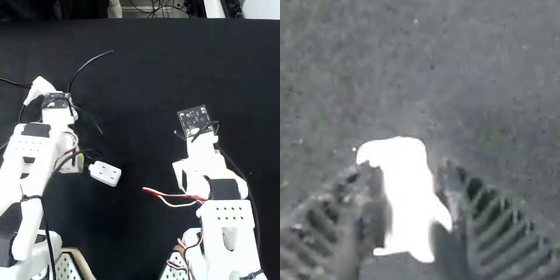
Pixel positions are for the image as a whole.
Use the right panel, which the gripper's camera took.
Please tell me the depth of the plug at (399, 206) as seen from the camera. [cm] Approximately 12.6 centimeters.
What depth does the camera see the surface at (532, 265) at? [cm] Roughly 9.8 centimeters from the viewpoint.
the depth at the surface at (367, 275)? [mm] I'd estimate 172 millimeters.
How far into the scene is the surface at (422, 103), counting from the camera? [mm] About 172 millimeters from the camera.
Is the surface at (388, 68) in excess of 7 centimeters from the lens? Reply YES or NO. YES.
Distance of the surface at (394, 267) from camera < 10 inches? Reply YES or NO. YES.
